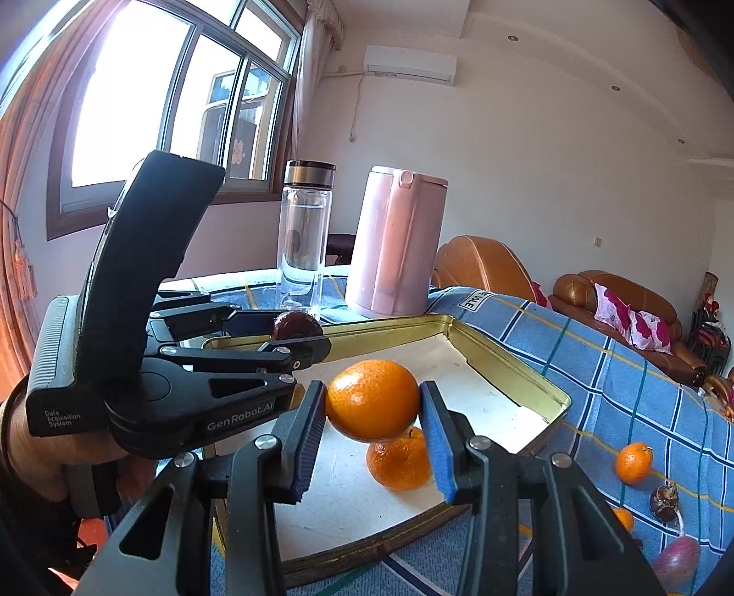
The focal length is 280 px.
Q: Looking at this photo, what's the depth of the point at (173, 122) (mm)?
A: Roughly 834 millimeters from the viewpoint.
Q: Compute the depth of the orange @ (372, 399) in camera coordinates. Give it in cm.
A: Roughly 10.2 centimeters.
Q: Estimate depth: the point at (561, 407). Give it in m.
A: About 0.211 meters.
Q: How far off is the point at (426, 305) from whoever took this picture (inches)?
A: 18.7 inches.
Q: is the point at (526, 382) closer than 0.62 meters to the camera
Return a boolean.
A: true
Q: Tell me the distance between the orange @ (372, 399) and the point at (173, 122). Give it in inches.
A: ~59.2 inches
